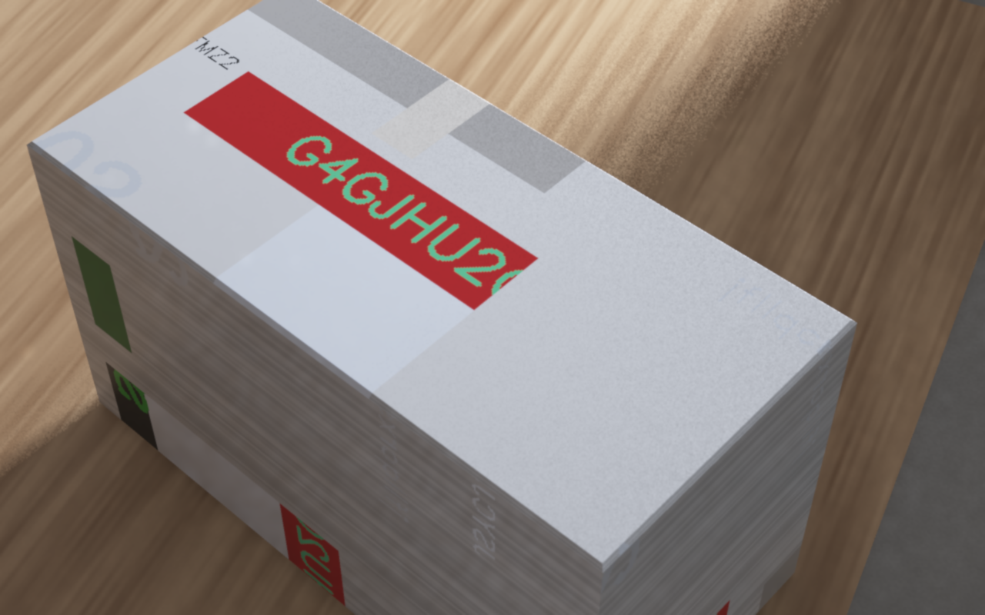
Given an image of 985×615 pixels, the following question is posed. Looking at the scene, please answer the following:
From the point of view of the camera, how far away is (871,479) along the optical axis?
329 mm

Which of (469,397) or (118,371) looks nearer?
(469,397)

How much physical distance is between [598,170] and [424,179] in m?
0.03

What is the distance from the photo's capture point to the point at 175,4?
17.04 inches

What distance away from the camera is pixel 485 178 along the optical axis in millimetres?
280

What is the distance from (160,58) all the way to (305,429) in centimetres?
17.7

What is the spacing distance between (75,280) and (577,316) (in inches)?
4.17

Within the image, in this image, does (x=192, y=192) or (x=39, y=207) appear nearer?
(x=192, y=192)

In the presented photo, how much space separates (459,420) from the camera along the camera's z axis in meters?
0.24

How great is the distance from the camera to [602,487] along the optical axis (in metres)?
0.24

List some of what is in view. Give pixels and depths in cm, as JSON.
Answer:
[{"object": "box", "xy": [434, 336], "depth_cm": 25.6}]

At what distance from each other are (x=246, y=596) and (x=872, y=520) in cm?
12.3

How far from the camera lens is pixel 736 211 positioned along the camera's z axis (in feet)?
1.25

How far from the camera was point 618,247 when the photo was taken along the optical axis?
269 mm

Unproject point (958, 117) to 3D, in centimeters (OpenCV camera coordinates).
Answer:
(11.5, -4.7, 40.3)

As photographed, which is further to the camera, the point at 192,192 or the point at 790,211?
the point at 790,211

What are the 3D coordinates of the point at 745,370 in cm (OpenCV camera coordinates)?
(3.9, 1.0, 25.1)

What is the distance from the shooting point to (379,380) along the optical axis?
0.25 meters
